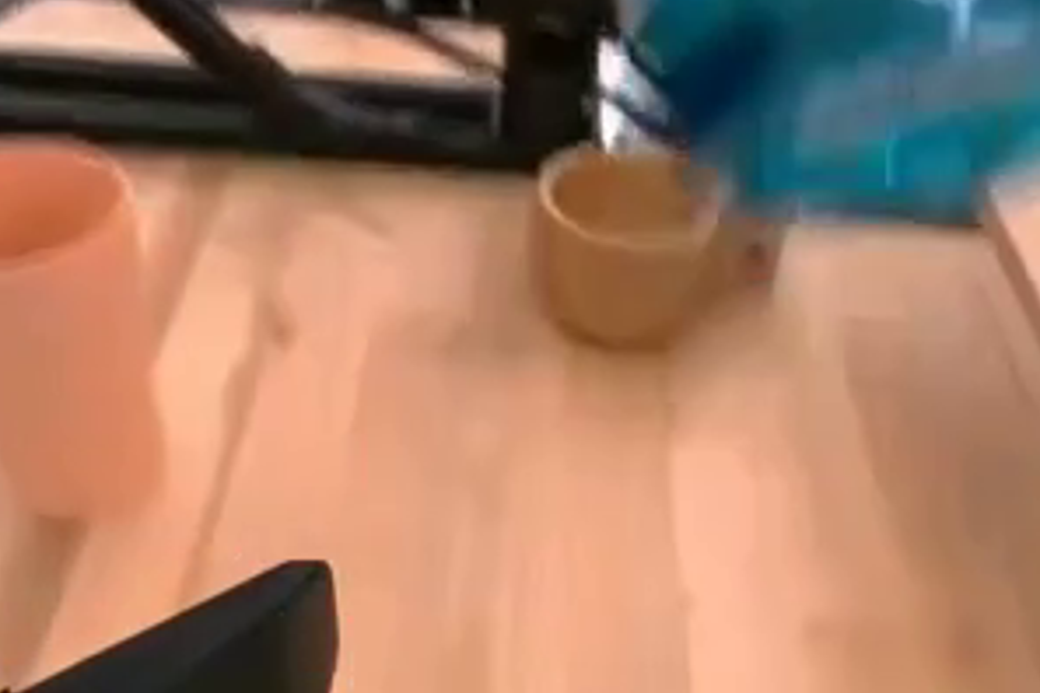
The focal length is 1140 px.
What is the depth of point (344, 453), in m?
0.487
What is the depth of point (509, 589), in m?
0.446
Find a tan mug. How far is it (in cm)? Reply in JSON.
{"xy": [646, 246], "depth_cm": 51.6}
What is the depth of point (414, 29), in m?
0.767
